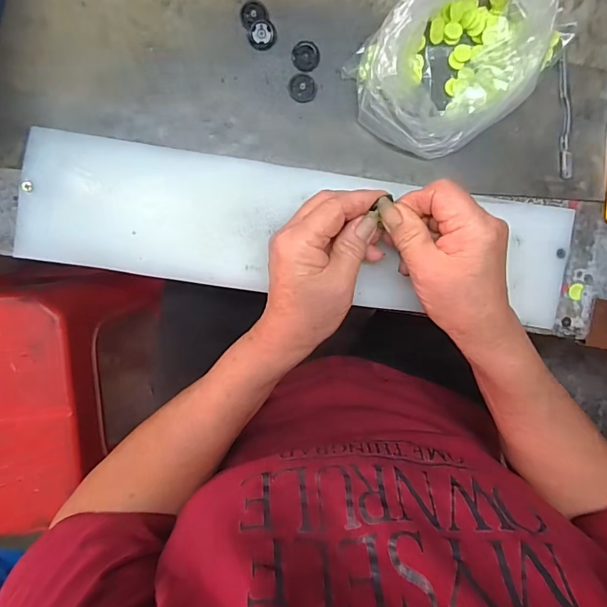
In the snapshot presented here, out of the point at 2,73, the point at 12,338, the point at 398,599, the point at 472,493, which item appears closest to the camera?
the point at 398,599

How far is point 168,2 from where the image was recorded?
12.80 inches

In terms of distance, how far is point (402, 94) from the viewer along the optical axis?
12.21 inches

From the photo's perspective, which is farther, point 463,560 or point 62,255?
point 62,255

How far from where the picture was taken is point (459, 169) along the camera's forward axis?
0.340 metres

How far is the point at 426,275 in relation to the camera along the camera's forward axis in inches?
10.70

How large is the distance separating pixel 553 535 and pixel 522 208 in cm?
22.4

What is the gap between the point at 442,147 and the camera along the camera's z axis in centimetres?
32.7

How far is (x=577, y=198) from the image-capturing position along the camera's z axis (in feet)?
1.129

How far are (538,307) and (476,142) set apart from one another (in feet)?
0.440

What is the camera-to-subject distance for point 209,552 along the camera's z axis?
0.241 meters

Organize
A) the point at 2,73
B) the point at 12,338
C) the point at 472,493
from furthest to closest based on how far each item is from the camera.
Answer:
the point at 12,338 → the point at 2,73 → the point at 472,493

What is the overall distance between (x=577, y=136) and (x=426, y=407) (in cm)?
24.5

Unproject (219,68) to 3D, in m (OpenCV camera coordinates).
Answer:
(-0.062, -0.173, 0.330)

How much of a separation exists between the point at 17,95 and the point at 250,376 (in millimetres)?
256

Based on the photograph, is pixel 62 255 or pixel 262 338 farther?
pixel 62 255

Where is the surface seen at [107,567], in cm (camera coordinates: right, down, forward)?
(-10.3, 13.9, 23.6)

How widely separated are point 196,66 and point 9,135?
142 millimetres

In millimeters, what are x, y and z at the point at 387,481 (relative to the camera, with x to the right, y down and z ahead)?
(51, 107, 268)

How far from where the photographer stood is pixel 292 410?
36.3cm

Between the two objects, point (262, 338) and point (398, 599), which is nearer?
point (398, 599)

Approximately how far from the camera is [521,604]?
0.207m

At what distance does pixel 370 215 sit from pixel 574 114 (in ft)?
0.640
